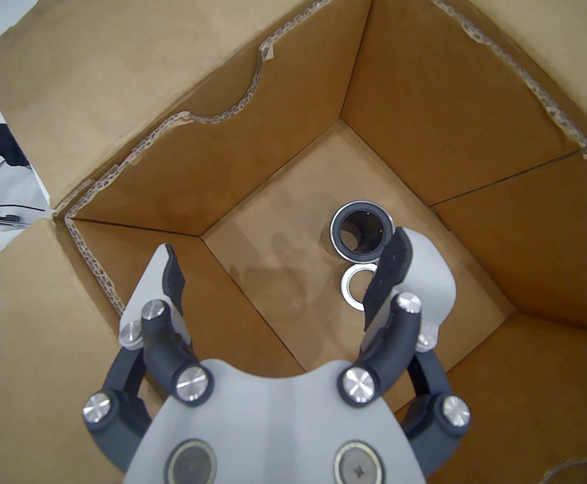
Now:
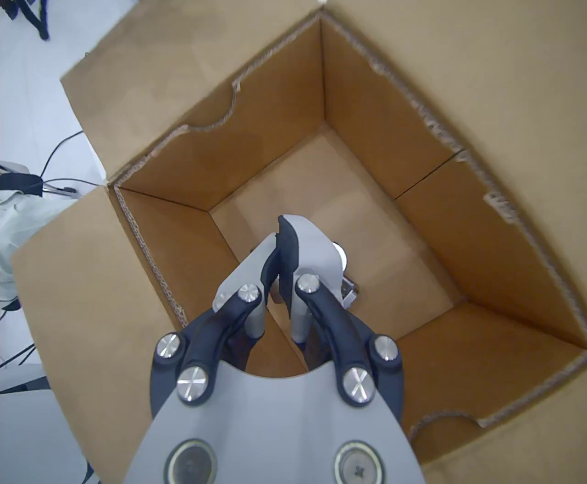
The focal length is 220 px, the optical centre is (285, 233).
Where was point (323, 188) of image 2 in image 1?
[347, 197]
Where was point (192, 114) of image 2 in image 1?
[197, 94]
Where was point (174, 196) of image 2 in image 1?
[159, 222]
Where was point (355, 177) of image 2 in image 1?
[382, 181]
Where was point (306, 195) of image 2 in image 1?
[326, 207]
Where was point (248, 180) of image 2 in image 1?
[250, 192]
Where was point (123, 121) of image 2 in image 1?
[76, 109]
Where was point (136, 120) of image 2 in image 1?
[100, 106]
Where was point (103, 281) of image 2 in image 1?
[63, 386]
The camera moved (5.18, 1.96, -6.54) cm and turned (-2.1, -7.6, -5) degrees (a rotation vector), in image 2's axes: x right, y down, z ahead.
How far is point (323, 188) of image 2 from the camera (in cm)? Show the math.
Same point in image 1: (347, 197)
Lens distortion: small
Without the rotation = (347, 197) rotated by (2.1, 7.6, 5) degrees = (384, 194)
Parallax in x = 384 - 323 = 61 px
Pixels from centre = 384 - 285 = 99 px
Depth = (focal length * move right - pixels from centre * move ahead) / parallax = (220 * 5.18 - 99 * (-6.54)) / 61 = (1139.6 - (-647.46)) / 61 = 1787.06 / 61 = 29.3 cm
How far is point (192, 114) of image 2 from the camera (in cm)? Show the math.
Same point in image 1: (197, 94)
Lens distortion: small
Without the rotation = (197, 94) rotated by (2.1, 7.6, 5) degrees = (240, 82)
Parallax in x = 240 - 192 = 48 px
Pixels from centre = 240 - 285 = -45 px
Depth = (focal length * move right - pixels from centre * move ahead) / parallax = (220 * 5.18 - (-45) * (-6.54)) / 48 = (1139.6 - 294.3) / 48 = 845.3 / 48 = 17.6 cm
